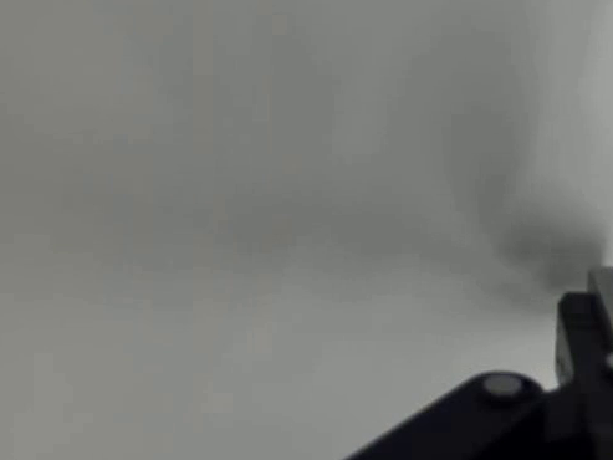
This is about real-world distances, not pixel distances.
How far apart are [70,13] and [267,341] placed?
2.81 inches

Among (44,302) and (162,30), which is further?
(44,302)

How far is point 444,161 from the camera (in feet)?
0.52

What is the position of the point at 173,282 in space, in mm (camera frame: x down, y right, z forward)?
(10, -24, 169)

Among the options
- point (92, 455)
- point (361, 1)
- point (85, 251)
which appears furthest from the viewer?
point (92, 455)

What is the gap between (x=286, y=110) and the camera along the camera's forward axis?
154mm

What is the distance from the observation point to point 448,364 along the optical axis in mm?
180

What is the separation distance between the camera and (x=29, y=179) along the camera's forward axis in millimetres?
159

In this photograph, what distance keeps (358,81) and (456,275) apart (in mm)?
45

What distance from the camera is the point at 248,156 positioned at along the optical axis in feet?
0.52

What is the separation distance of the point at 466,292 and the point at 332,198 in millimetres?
35

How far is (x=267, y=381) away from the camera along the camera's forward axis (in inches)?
7.09

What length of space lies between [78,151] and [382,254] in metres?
0.06

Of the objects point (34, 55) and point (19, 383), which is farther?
point (19, 383)

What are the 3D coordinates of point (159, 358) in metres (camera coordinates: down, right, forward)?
(0.025, -0.028, 0.177)

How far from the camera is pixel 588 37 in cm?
14.8

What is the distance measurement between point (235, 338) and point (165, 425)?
0.084 feet

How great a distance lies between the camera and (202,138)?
15.6 centimetres

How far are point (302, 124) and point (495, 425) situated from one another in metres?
0.07

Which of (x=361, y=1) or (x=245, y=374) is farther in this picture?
(x=245, y=374)

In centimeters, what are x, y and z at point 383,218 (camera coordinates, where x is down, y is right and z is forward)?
(-0.2, 1.5, 16.4)

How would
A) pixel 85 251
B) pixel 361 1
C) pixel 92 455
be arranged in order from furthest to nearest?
1. pixel 92 455
2. pixel 85 251
3. pixel 361 1

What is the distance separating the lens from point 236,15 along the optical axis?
146mm
